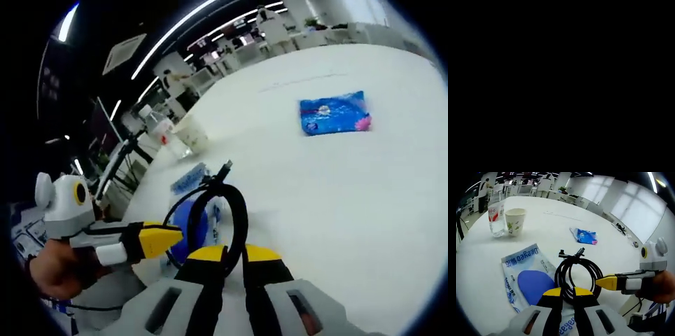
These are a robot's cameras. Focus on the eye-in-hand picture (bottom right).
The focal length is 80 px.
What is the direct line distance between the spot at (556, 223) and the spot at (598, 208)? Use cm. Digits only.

177.1

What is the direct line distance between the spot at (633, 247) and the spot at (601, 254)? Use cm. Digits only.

104.8

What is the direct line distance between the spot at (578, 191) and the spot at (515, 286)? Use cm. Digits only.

518.7

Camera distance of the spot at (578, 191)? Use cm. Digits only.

349.3

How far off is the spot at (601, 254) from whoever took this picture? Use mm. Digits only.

329

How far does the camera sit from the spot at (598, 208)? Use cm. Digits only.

155.4

